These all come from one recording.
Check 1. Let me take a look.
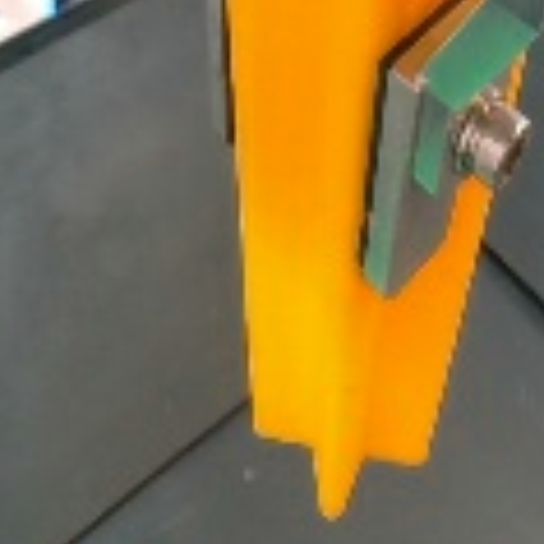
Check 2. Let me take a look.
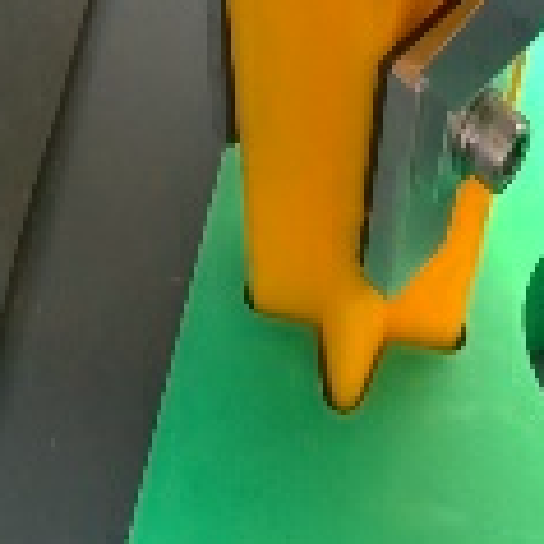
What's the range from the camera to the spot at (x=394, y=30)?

11.2 cm.

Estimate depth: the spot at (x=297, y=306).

15.9 cm.

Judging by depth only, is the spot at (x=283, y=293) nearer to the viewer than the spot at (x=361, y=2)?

No.

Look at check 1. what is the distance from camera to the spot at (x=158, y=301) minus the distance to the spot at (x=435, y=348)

29.3 cm.

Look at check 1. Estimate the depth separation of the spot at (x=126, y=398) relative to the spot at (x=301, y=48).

33.5 cm.

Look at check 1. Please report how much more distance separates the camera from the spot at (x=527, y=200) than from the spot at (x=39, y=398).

9.7 cm.

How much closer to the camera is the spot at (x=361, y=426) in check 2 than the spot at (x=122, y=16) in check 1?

29.9 cm.

